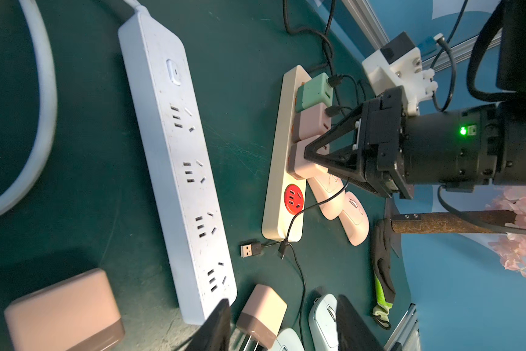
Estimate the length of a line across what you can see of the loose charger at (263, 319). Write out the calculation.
Physical span ≈ 4.4 cm
Opposite edges: (241, 311), (280, 326)
Span in the image = √((280 − 241)² + (326 − 311)²) = 42 px
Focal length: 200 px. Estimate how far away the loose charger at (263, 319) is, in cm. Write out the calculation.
Distance = focal length × physical span ÷ span in the image = 200 × 4.4 ÷ 42 = 21.0 cm
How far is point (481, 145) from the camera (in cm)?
14.4
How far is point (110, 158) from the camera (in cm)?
15.3
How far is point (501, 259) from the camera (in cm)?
47.5
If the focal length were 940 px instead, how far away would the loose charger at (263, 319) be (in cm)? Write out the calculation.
Distance = focal length × physical span ÷ span in the image = 940 × 4.4 ÷ 42 = 98.5 cm
